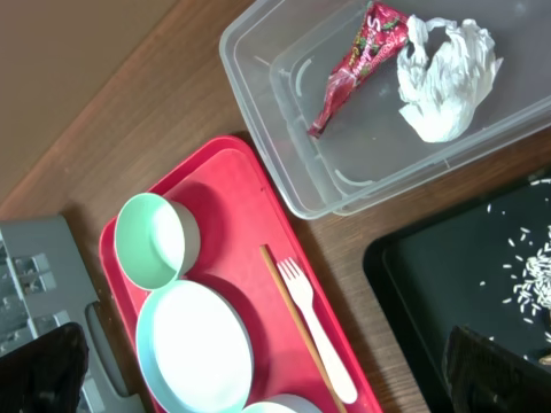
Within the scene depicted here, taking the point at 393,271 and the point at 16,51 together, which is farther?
the point at 16,51

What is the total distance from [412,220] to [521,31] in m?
0.179

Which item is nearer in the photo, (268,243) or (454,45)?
(454,45)

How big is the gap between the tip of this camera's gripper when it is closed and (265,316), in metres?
0.345

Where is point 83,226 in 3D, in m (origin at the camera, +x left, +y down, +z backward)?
(0.306, 0.032, -0.582)

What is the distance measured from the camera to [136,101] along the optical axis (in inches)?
20.49

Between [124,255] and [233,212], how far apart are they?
0.160 metres

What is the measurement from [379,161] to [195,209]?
0.767 ft

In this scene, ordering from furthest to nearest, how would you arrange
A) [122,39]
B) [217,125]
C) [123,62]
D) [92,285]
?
[92,285] > [123,62] > [122,39] > [217,125]

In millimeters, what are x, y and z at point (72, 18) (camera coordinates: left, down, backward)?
(239, -221, -427)

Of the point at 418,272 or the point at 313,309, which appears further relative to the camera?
the point at 313,309

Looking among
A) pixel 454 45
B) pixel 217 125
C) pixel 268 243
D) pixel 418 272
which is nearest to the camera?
pixel 454 45

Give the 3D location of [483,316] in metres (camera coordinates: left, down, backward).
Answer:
(-0.180, 0.095, -0.326)

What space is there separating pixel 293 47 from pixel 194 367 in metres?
0.404

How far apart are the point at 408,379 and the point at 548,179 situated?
0.216 meters

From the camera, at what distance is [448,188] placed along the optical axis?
1.109ft

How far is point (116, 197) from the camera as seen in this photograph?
0.544 meters

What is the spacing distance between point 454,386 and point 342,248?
294 mm

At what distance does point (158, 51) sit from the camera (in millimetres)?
497

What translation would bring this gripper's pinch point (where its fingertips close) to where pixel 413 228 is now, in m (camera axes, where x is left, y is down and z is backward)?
(-0.131, -0.014, -0.254)

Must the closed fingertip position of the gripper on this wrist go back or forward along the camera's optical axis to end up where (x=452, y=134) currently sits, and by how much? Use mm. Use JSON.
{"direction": "forward", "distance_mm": 214}

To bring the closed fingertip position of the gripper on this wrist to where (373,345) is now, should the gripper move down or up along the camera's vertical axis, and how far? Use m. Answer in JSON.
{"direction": "down", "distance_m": 0.104}

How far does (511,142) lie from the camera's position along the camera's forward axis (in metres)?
0.313

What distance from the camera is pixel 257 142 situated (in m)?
0.310

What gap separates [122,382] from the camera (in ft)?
1.749

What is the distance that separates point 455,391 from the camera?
0.092m

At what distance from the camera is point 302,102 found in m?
0.397
